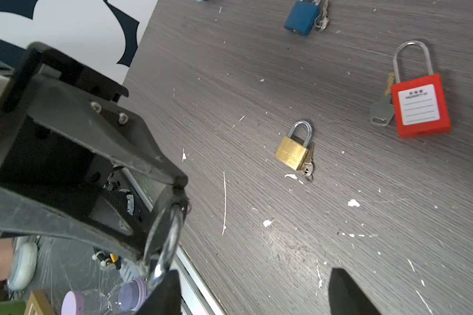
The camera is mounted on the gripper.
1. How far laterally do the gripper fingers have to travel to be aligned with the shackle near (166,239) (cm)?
That's 4.0 cm left.
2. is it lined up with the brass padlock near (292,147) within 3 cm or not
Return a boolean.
False
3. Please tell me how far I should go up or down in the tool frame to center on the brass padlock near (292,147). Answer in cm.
Move the gripper 6.6 cm down.
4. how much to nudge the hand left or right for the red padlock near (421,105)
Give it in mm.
It comes to 143 mm right.
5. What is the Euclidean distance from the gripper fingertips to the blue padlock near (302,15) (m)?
My estimate: 0.312 m.
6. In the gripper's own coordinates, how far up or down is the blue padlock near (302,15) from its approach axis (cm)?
It's 6.0 cm up.
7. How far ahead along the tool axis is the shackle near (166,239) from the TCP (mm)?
25 mm or so.
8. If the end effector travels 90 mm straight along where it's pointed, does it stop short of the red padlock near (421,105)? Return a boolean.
True
